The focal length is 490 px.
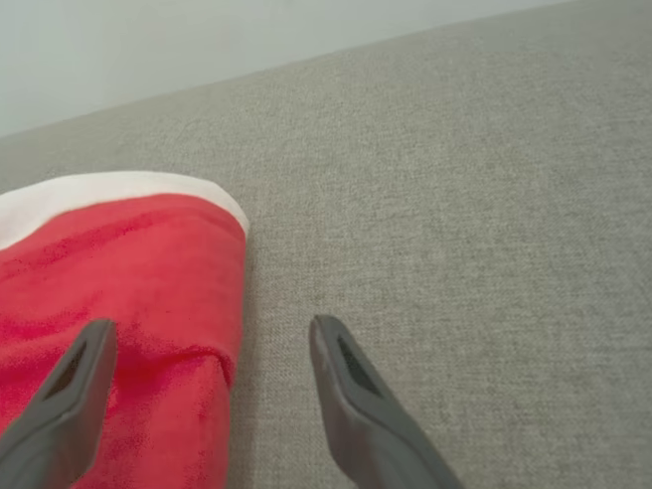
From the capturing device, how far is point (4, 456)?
61mm

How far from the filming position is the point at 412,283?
0.502 feet

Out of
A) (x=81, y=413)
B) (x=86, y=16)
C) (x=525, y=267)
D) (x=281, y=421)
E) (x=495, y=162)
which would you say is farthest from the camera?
(x=86, y=16)

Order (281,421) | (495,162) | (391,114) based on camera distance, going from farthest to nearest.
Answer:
1. (391,114)
2. (495,162)
3. (281,421)

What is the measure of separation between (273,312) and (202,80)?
1.317ft

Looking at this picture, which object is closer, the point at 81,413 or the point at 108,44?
the point at 81,413

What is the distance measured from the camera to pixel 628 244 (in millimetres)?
153

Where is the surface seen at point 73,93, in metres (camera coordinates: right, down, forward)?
(-0.267, -0.162, 0.509)

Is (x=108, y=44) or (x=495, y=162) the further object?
(x=108, y=44)

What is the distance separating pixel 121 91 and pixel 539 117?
427mm

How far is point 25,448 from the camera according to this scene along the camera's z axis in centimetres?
6.4

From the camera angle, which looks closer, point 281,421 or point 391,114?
point 281,421

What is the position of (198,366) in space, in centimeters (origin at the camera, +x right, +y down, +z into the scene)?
(-3.4, 3.2, 12.5)

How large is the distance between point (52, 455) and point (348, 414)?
0.05 meters

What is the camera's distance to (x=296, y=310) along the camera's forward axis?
5.97 inches

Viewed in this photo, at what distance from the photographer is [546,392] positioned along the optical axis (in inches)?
4.80

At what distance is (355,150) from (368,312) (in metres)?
0.09

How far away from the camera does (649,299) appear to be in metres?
0.14

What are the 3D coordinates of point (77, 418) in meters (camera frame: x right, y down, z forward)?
(-0.041, 0.029, 0.073)

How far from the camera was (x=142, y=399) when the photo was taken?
119 mm

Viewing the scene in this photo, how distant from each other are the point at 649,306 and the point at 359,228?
0.08 meters

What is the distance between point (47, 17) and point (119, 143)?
0.959 ft

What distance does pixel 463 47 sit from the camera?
290 mm
